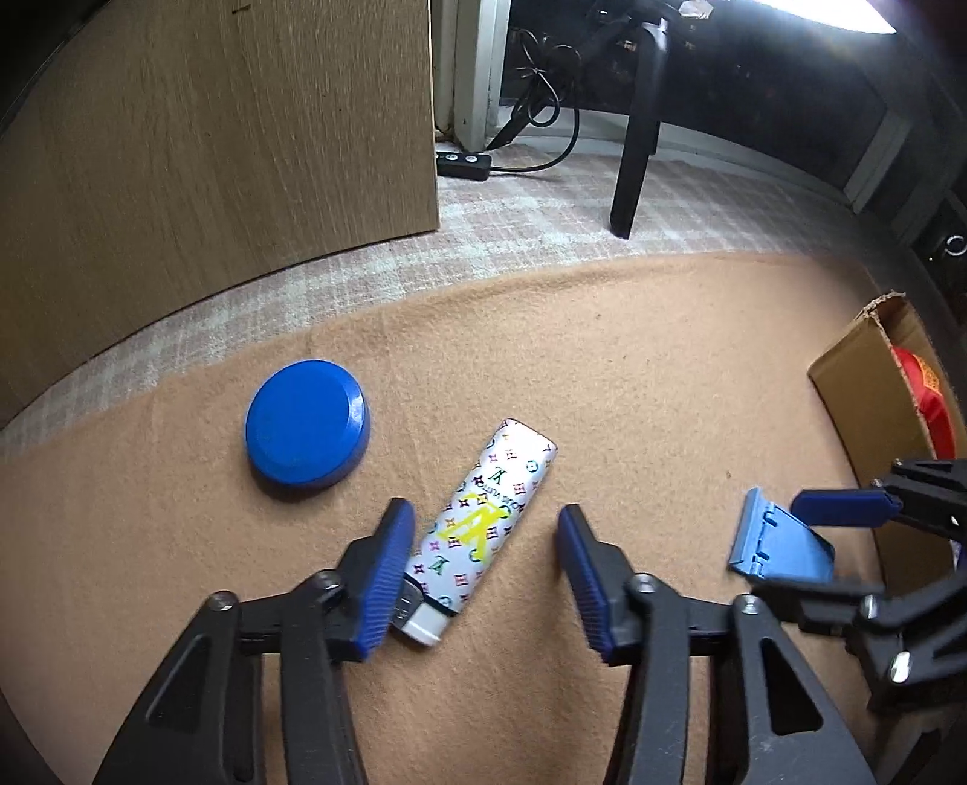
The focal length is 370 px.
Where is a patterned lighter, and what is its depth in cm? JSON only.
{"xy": [481, 526], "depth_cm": 11.3}
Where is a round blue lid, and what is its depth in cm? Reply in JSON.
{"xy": [307, 423], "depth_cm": 12.2}
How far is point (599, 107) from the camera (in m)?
0.27
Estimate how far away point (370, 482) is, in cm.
12.7
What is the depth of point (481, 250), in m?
0.19
